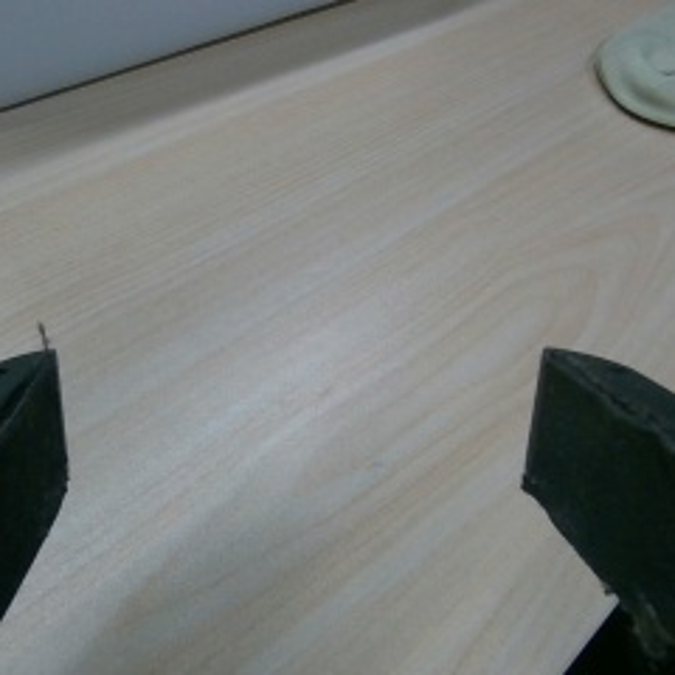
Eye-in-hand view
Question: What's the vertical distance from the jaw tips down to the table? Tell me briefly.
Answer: The drop is 52 mm.

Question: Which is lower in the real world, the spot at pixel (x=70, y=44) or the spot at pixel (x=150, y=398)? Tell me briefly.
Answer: The spot at pixel (x=150, y=398) is lower.

